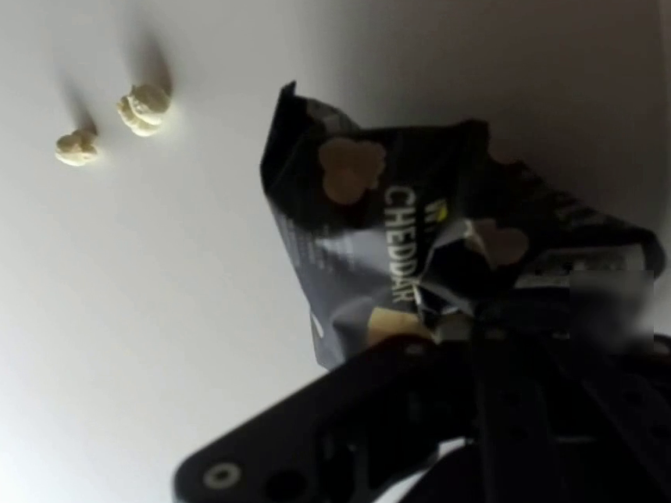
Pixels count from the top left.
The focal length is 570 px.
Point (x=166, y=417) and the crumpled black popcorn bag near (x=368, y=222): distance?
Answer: 9.8 inches.
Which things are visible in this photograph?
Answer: A crumpled black snack bag, two pale popcorn-like pieces, a black gripper and a light-coloured surface are visible.
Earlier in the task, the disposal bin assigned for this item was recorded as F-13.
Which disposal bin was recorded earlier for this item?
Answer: Bin F-13.
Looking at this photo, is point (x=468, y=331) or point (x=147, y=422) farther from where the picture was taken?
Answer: Point (x=147, y=422).
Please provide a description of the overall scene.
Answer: A crumpled black snack bag printed with the word "CHEDDAR" is located at the black gripper, which enters from the bottom of the view. Two pale pieces resembling popcorn lie apart from it on a plain, light-coloured surface. The lighting is uneven, with the lower left appearing brightest.
